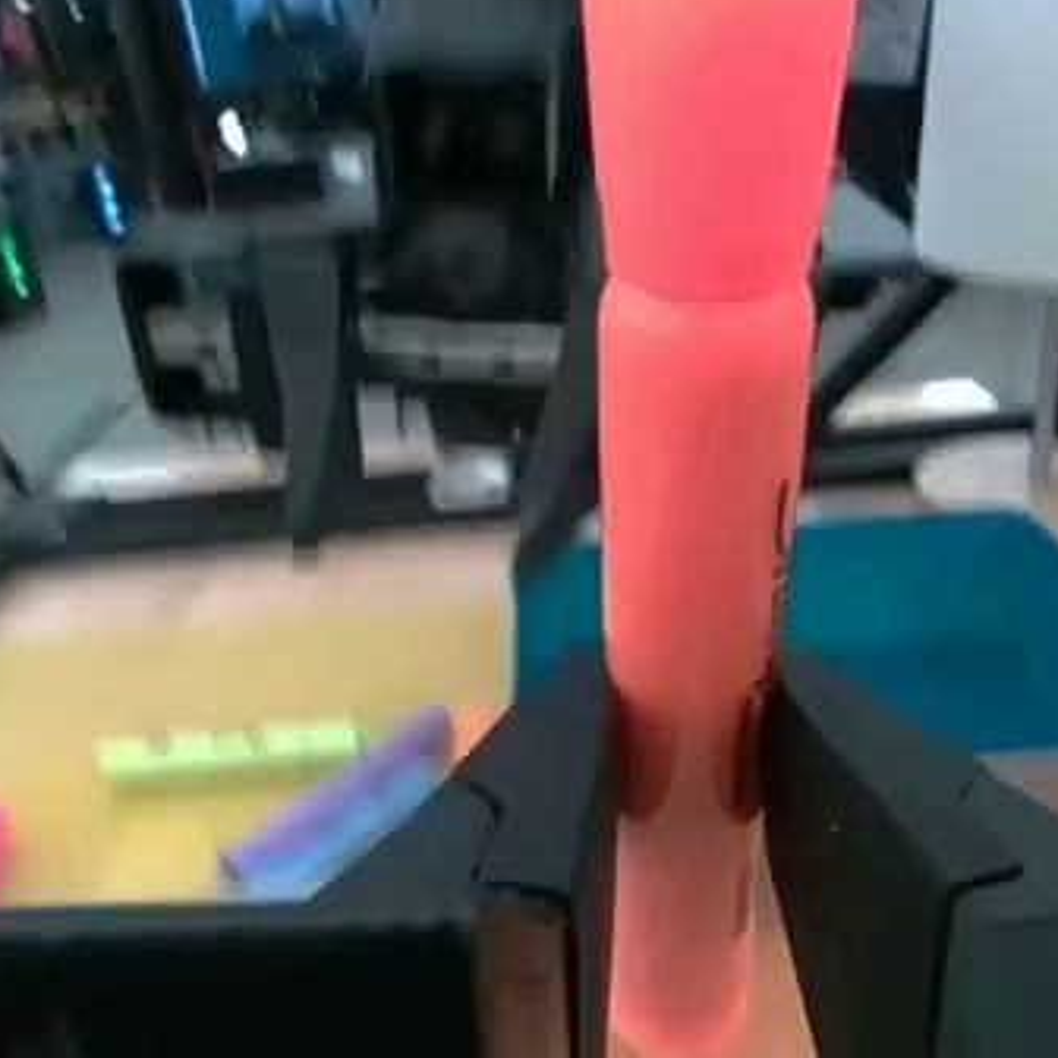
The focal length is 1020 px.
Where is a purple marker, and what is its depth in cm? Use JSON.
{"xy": [420, 741], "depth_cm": 45.3}
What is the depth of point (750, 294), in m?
0.07
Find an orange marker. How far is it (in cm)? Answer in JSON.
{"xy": [719, 1], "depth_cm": 6.2}
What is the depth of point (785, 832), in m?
0.09
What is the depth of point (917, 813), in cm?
6.8
